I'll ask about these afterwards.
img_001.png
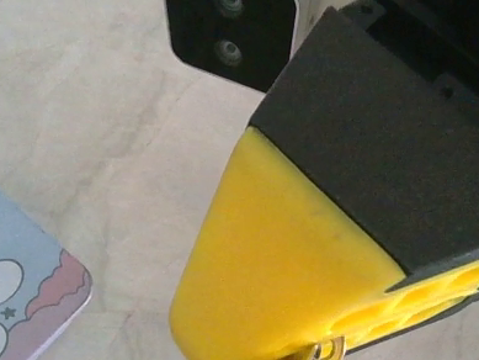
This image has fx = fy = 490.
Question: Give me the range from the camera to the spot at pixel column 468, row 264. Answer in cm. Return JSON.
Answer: {"value_cm": 7.8}

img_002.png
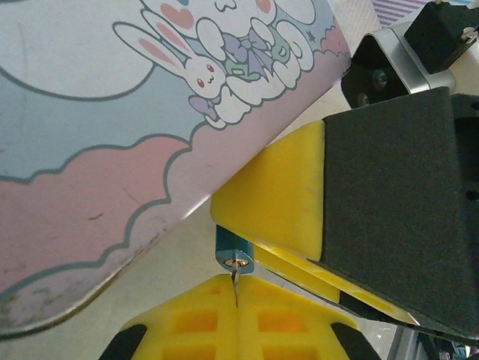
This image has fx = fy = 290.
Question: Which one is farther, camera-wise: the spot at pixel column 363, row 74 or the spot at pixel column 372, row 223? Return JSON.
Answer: {"value": "spot at pixel column 363, row 74"}

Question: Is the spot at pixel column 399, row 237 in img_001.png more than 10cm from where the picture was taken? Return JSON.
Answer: {"value": false}

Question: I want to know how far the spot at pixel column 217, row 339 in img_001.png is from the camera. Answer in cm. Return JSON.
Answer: {"value_cm": 8.1}

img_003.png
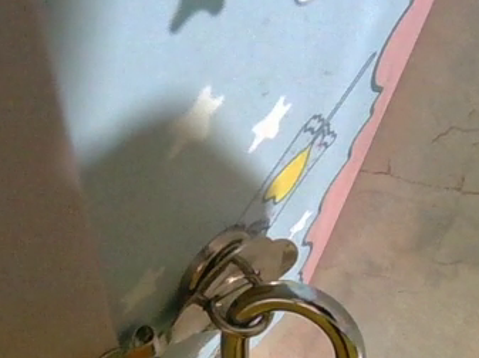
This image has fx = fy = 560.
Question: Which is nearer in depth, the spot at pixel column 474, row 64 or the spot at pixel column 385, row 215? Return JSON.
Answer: {"value": "spot at pixel column 474, row 64"}

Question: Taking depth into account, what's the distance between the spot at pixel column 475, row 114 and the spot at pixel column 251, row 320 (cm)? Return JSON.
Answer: {"value_cm": 4.6}

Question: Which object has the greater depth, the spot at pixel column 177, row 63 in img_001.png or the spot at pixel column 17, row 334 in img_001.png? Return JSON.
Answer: {"value": "spot at pixel column 177, row 63 in img_001.png"}

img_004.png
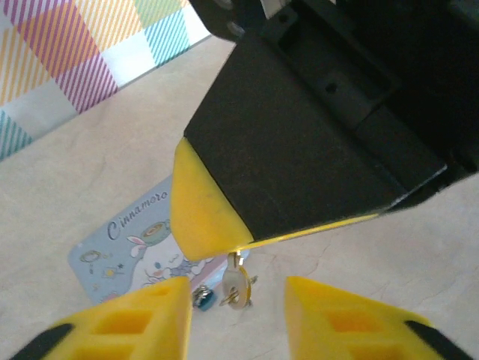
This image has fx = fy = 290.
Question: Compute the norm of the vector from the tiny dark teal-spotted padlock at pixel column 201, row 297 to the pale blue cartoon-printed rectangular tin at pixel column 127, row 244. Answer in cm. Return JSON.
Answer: {"value_cm": 10.2}

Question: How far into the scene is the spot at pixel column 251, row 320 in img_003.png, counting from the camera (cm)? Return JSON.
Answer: {"value_cm": 8.1}

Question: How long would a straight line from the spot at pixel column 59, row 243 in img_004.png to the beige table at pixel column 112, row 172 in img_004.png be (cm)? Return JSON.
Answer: {"value_cm": 12.6}

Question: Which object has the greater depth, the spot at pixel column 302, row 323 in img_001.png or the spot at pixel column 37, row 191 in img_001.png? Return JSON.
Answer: {"value": "spot at pixel column 37, row 191 in img_001.png"}

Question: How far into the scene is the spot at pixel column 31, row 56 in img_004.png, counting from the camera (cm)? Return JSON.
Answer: {"value_cm": 43.2}

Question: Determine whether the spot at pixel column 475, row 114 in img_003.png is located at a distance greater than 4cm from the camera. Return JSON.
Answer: {"value": true}

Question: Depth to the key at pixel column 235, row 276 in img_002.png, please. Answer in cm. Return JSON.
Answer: {"value_cm": 8.8}

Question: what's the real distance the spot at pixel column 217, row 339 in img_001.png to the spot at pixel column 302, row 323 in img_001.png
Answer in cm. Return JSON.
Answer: {"value_cm": 1.6}

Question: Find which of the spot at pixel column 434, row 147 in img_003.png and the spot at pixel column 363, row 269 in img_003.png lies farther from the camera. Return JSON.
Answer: {"value": "spot at pixel column 363, row 269 in img_003.png"}

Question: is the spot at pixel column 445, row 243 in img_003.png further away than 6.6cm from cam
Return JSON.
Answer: {"value": true}

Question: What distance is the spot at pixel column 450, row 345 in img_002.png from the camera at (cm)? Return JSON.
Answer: {"value_cm": 34.0}

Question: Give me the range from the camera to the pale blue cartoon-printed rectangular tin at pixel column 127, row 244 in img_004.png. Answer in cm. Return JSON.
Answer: {"value_cm": 32.6}

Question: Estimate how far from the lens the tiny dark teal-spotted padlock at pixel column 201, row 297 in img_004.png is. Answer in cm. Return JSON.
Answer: {"value_cm": 32.8}

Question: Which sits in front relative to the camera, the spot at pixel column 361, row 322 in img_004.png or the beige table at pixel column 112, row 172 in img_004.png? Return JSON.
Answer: {"value": "spot at pixel column 361, row 322 in img_004.png"}

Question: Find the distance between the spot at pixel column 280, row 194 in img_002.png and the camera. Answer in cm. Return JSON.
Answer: {"value_cm": 8.5}

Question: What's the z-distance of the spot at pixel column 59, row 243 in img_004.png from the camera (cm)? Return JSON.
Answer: {"value_cm": 41.1}

